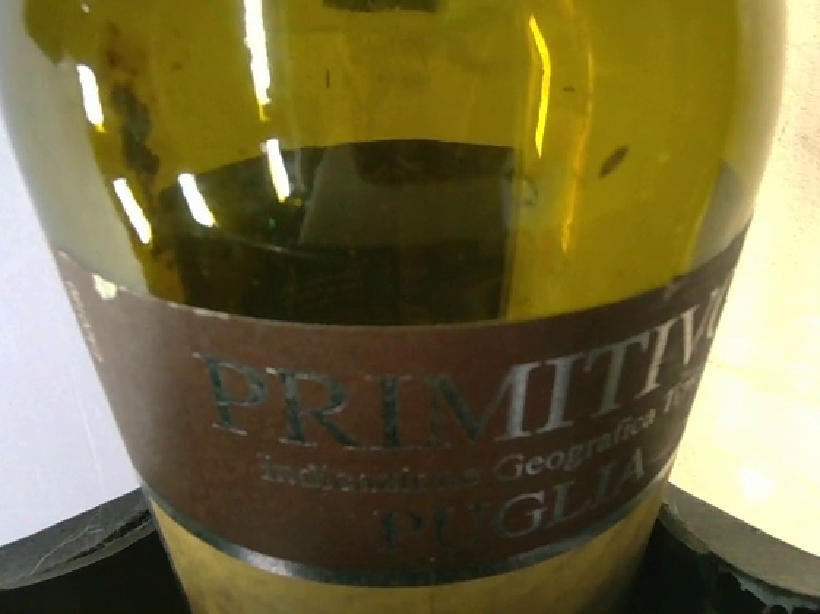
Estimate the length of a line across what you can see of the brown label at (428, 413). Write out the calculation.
True size ≈ 5.8 cm
Opposite edges: (117, 420), (687, 409)
Size in the image = √((687 − 117)² + (420 − 409)²) = 570 px
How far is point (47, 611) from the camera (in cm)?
6.7
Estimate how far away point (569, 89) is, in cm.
4.6
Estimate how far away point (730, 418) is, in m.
0.283
